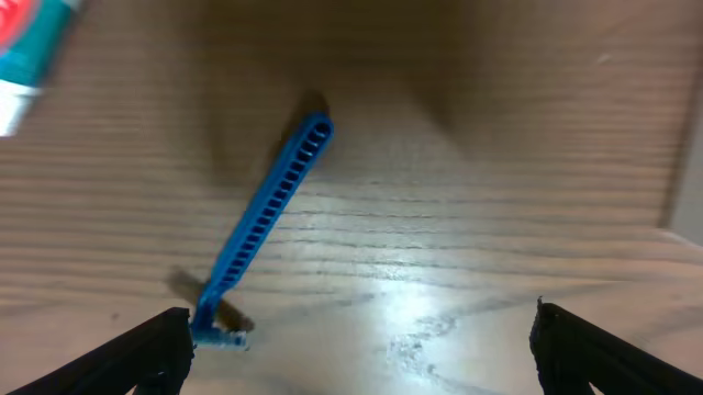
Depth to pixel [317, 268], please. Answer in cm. 16.3 centimeters
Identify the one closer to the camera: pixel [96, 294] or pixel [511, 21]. Pixel [511, 21]
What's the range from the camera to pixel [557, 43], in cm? 13.6 centimeters
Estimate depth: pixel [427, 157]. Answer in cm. 14.8 centimeters
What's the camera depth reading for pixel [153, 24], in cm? 13.2 centimeters
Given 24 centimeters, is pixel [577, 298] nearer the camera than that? Yes
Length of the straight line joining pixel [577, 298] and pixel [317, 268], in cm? 12.4 centimeters
